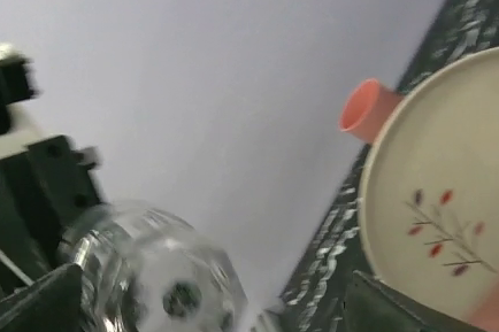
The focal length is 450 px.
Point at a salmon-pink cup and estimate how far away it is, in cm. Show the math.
Position in the image: (373, 101)
Opposite edges: (351, 133), (384, 86)
Span in the image = √((384 - 351)² + (133 - 86)²) = 57 px
Real span ≈ 7.3 cm
Depth = focal length · real span / span in the image = 450 · 7.3 / 57 = 57.6 cm
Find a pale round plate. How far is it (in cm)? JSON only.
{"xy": [470, 167], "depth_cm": 31.6}
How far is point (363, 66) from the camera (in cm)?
75.9
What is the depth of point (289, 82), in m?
0.75
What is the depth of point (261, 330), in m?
0.83
